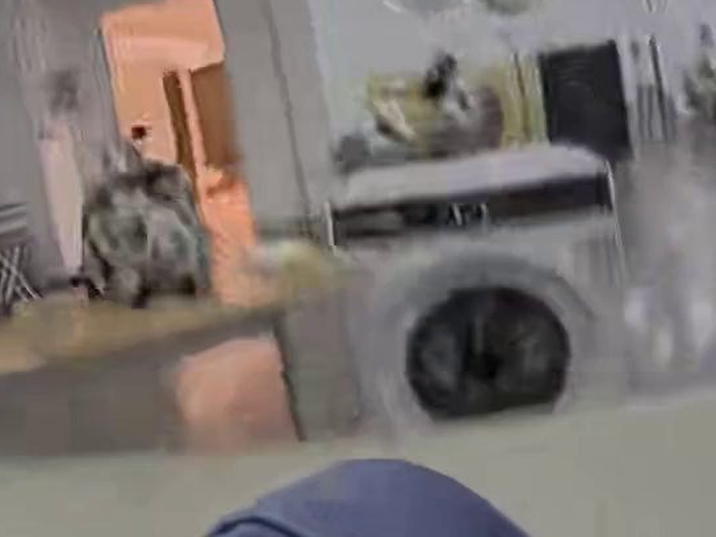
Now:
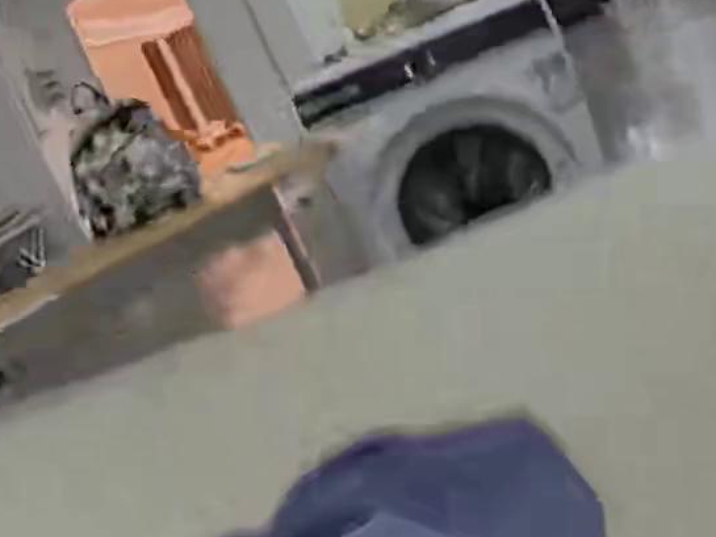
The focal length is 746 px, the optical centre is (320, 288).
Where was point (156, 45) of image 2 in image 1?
[178, 76]
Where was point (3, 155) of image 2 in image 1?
[1, 146]
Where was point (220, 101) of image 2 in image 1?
[225, 151]
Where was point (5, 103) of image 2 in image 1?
[19, 95]
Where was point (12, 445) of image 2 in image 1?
out of view
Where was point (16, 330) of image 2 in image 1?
out of view
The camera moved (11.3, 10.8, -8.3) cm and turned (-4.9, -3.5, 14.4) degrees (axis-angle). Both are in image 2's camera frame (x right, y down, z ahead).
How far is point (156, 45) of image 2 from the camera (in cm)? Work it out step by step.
Same point in image 1: (178, 76)
Lens distortion: too large to triangulate
Depth by eye ≈ 656.3 cm
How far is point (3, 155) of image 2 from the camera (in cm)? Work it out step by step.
Same point in image 1: (1, 146)
Lens distortion: too large to triangulate
Depth by eye ≈ 631.5 cm
